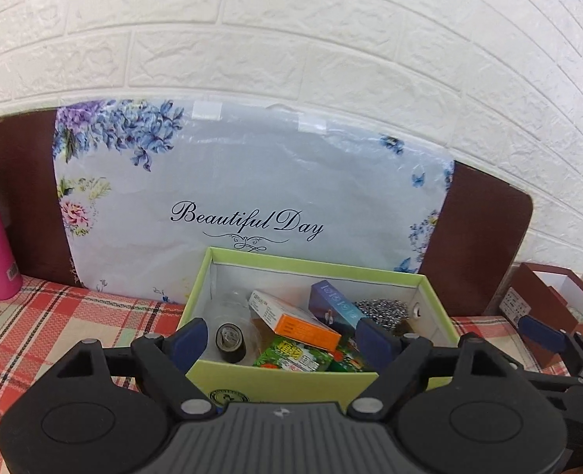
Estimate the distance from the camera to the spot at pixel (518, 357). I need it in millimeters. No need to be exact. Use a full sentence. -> Along the camera's viewing axis, the spot at pixel (518, 357) is 347 mm out.
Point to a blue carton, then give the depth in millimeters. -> (336, 307), 292 mm
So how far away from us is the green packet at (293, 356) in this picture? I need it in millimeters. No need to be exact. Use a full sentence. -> The green packet at (293, 356) is at a depth of 246 mm.
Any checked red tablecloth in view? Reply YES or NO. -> YES.
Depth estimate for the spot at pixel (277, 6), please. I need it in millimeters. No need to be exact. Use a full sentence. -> The spot at pixel (277, 6) lies at roughly 232 mm from the camera.
